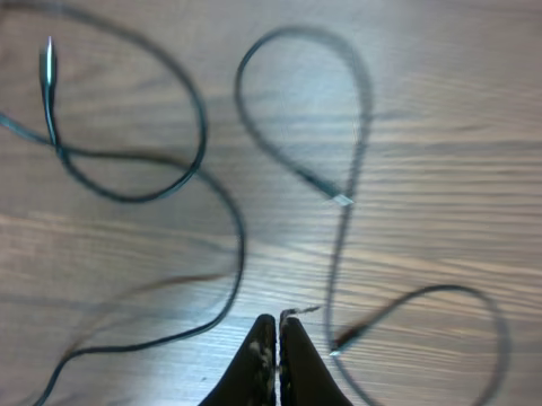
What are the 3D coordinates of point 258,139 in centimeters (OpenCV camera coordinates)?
(-1.0, -5.0, 29.0)

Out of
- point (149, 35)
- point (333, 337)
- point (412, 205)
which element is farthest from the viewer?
point (333, 337)

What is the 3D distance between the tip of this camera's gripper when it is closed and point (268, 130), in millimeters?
214

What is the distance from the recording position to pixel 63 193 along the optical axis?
290 millimetres

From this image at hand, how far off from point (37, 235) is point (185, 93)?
0.538ft

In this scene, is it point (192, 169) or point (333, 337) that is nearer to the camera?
point (192, 169)

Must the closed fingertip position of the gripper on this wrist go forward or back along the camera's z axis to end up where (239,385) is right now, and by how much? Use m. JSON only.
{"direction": "back", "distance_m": 0.036}

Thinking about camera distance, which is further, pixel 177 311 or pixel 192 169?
pixel 177 311

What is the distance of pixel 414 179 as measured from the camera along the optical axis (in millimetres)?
305

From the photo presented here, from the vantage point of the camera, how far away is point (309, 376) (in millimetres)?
62

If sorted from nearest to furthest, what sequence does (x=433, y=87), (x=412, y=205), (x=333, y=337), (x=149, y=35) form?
(x=149, y=35) → (x=433, y=87) → (x=412, y=205) → (x=333, y=337)

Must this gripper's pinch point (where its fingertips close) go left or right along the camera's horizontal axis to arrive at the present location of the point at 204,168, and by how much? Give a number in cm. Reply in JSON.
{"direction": "left", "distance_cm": 5.4}

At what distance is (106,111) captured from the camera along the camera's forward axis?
279 mm

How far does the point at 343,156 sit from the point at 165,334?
216 millimetres

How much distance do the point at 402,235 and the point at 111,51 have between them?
0.27 m

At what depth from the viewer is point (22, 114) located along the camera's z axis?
0.905 ft

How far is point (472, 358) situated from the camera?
34.7cm

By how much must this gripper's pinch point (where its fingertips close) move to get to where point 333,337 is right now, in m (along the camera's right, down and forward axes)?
(0.056, 0.089, 0.237)

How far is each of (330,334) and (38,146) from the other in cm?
28.6

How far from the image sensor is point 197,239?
305 millimetres

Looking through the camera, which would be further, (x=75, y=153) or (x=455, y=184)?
(x=455, y=184)

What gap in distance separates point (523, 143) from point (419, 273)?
0.14 metres

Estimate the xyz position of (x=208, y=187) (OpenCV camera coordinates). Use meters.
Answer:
(-0.050, -0.012, 0.296)

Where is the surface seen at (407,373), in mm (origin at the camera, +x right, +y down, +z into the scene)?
(131, 164, 346)

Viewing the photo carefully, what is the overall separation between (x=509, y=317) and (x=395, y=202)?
167mm

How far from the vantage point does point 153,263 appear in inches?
12.08

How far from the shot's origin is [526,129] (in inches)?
11.88
